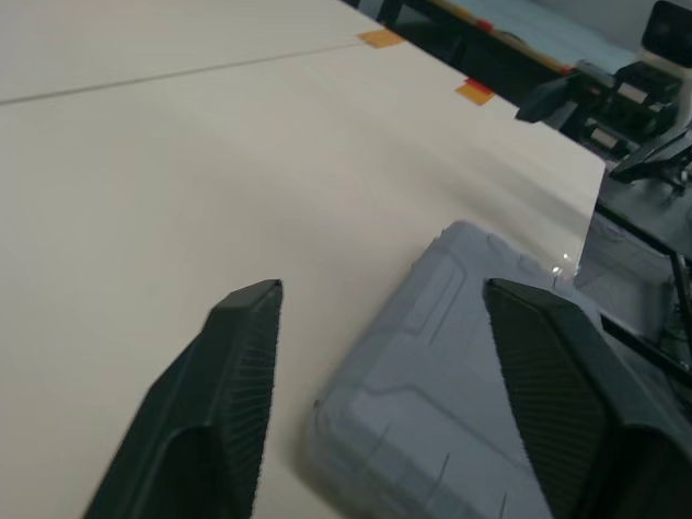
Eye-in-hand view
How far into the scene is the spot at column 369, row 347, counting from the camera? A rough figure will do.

I'd say 21 centimeters.

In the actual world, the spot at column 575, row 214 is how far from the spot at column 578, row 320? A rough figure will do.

I'd say 47 centimeters.

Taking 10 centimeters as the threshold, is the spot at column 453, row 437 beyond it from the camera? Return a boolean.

True

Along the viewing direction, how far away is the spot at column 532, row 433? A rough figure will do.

Depth: 8 centimeters.

